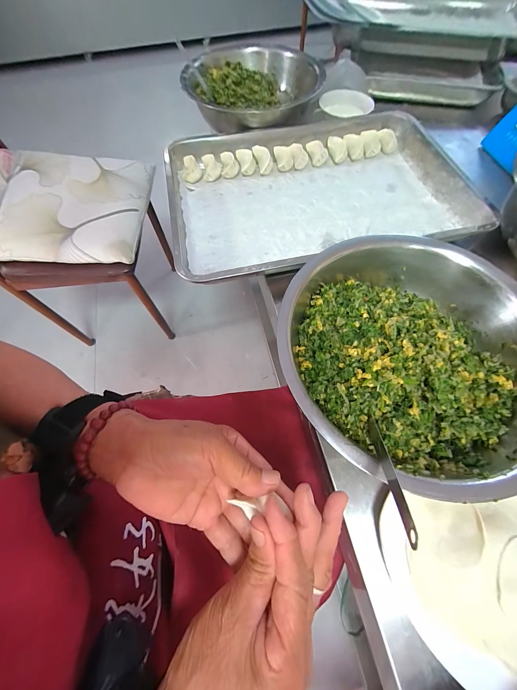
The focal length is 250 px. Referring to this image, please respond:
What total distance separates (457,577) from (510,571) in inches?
1.57

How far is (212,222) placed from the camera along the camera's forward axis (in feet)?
1.477

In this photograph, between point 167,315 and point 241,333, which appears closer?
point 241,333

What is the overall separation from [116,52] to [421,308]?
2618 mm

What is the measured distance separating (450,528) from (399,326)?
0.651 feet

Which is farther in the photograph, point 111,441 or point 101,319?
point 101,319

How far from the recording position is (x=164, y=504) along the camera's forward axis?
191mm

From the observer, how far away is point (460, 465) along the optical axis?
9.12 inches

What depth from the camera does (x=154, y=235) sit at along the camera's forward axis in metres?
1.010

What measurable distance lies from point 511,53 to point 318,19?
1689mm

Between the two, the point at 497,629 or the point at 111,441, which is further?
the point at 497,629

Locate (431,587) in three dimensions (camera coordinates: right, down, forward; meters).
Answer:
(0.158, 0.221, 0.232)

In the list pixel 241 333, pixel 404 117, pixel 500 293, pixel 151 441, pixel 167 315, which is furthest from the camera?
pixel 167 315

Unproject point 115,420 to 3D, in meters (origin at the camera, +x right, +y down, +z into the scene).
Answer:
(-0.112, 0.059, 0.199)

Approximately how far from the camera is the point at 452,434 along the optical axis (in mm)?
260

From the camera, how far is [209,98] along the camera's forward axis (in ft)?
1.685

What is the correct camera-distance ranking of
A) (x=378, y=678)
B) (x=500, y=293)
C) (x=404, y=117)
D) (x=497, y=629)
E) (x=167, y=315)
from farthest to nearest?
(x=167, y=315) → (x=378, y=678) → (x=404, y=117) → (x=500, y=293) → (x=497, y=629)

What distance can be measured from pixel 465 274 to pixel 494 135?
0.402 meters

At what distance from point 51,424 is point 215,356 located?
2.713 ft

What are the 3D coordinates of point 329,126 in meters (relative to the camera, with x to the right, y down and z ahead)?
(0.136, -0.420, 0.490)

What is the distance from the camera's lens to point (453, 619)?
222 millimetres

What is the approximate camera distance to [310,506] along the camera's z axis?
182 millimetres

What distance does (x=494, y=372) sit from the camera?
0.279 metres
